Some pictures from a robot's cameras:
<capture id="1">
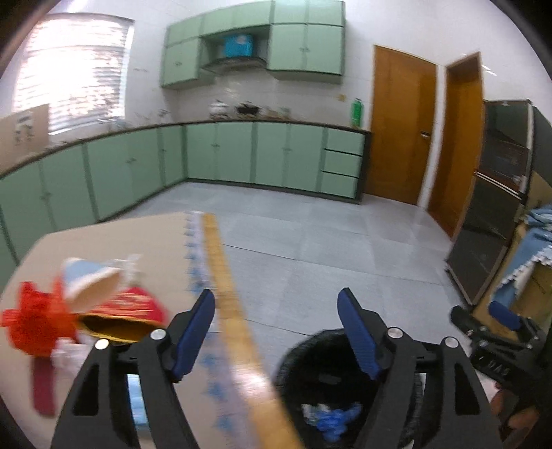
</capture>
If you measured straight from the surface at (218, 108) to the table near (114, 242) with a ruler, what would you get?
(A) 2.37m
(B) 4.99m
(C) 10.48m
(A) 2.37m
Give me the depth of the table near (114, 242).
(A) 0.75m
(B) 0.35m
(B) 0.35m
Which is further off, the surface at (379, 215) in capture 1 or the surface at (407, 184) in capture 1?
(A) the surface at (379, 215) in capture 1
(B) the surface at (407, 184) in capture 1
(B) the surface at (407, 184) in capture 1
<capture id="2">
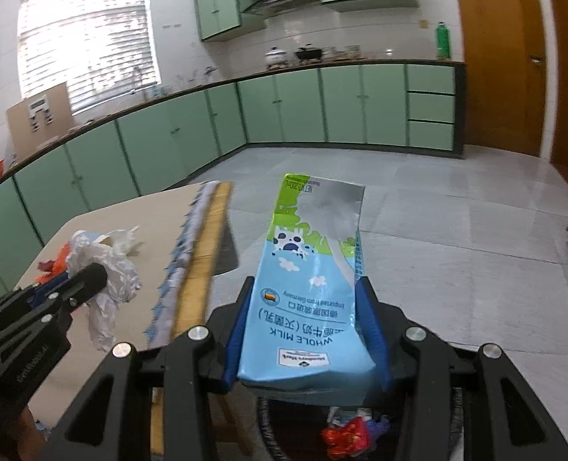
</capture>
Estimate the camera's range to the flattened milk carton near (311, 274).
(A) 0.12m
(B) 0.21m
(A) 0.12m
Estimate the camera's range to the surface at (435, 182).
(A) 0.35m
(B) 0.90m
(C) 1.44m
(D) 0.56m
(C) 1.44m
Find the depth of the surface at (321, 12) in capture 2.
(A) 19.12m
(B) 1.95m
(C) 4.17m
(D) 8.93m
(B) 1.95m
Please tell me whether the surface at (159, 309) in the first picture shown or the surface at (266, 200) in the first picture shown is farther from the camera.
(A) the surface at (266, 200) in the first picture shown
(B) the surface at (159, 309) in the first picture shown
(A) the surface at (266, 200) in the first picture shown
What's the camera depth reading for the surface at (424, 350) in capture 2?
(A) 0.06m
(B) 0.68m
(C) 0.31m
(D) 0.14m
(A) 0.06m
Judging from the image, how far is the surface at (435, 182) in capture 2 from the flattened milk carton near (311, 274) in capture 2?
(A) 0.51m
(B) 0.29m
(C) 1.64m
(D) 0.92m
(C) 1.64m
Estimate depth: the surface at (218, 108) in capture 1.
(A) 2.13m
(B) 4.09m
(A) 2.13m
